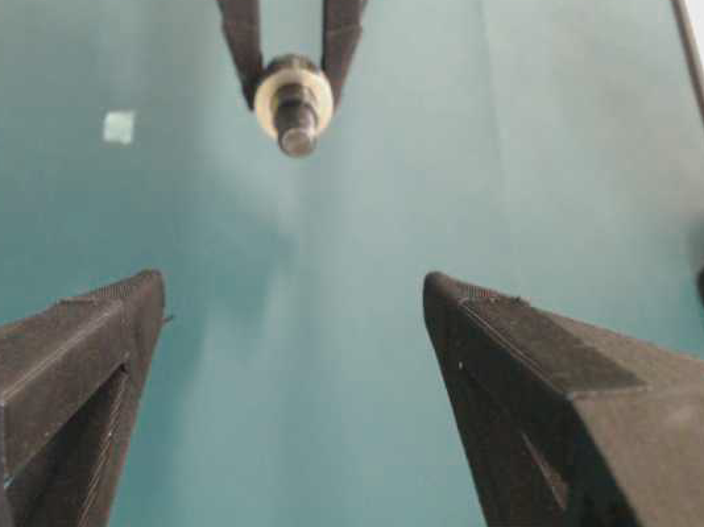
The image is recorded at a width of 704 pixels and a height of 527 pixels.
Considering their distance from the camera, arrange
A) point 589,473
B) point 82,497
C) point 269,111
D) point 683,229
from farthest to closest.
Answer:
point 683,229 → point 269,111 → point 82,497 → point 589,473

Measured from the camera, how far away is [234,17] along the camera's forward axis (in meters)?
0.259

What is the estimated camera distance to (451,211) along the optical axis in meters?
0.399

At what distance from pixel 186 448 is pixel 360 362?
8.0 centimetres

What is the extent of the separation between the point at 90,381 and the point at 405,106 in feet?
1.076

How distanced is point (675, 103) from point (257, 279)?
267 millimetres

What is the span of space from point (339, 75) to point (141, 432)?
153 mm

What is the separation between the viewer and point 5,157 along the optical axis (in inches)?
13.85

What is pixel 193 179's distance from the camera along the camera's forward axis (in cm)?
37.0

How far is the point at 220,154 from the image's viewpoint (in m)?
0.380

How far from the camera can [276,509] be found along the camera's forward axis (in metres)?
0.317

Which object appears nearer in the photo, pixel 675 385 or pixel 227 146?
pixel 675 385

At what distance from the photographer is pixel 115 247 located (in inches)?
13.65

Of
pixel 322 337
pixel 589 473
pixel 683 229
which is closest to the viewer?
pixel 589 473

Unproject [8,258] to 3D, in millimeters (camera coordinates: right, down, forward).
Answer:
(-138, -2, 333)

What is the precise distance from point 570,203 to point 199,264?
0.615 feet

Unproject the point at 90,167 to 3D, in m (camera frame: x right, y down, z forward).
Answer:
(-0.113, -0.041, 0.360)

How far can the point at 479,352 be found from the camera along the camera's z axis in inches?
4.68

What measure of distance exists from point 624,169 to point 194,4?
236 mm

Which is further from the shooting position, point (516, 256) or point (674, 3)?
point (674, 3)

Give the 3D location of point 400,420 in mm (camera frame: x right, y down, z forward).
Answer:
(20, 65, 346)

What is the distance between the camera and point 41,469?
0.384 feet

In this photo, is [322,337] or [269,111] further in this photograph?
[322,337]
